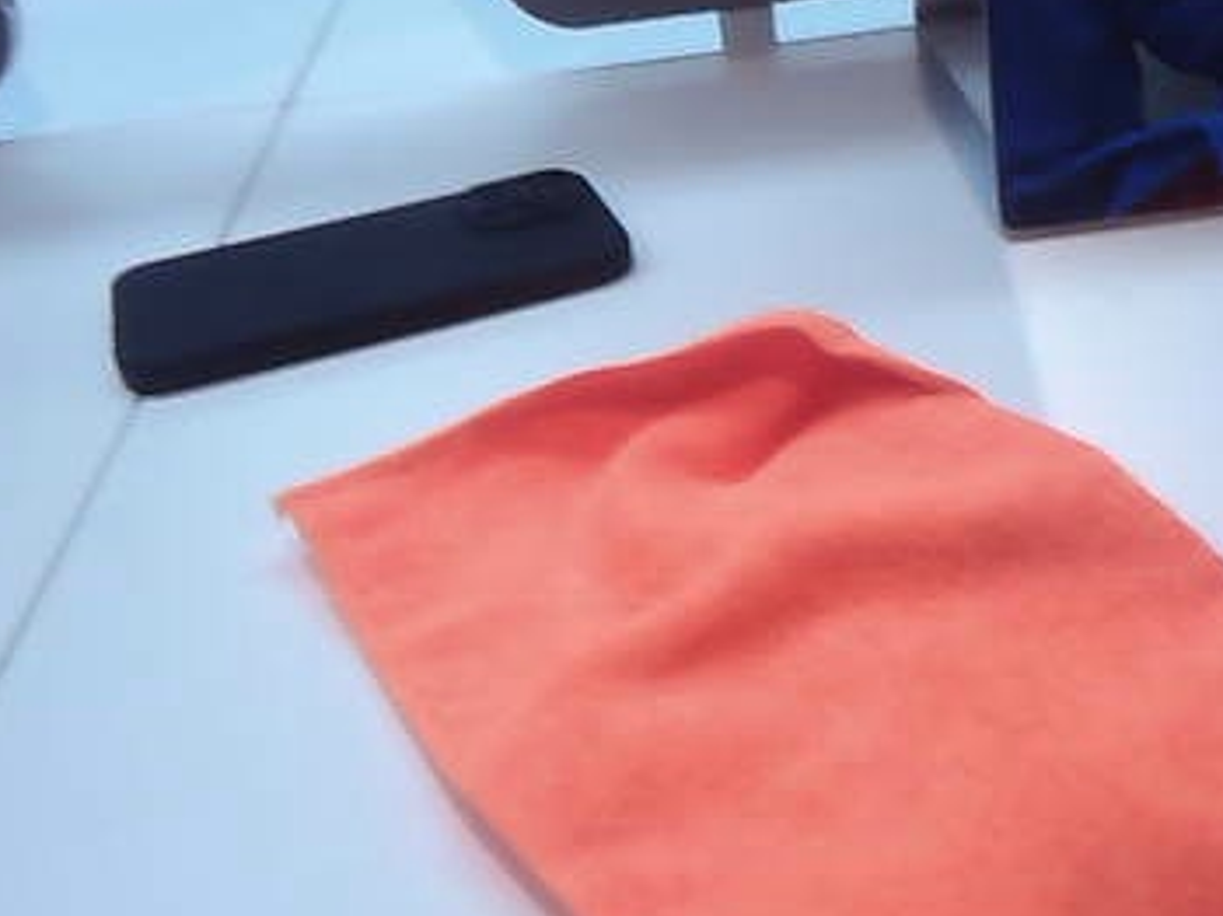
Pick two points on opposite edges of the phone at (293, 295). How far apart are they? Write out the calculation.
Physical size ≈ 16.0 cm
Opposite edges: (115, 338), (614, 218)
Apparent size = √((614 − 115)² + (338 − 218)²) = 513 px
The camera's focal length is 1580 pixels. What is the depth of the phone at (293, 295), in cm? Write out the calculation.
Distance = focal length × physical size / apparent size = 1580 × 16.0 / 513 = 49.3 cm
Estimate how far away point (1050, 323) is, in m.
0.445
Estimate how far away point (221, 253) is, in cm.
53.2
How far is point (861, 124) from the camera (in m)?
0.587
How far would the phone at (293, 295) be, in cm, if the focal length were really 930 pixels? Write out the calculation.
Distance = focal length × physical size / apparent size = 930 × 16.0 / 513 = 29.0 cm
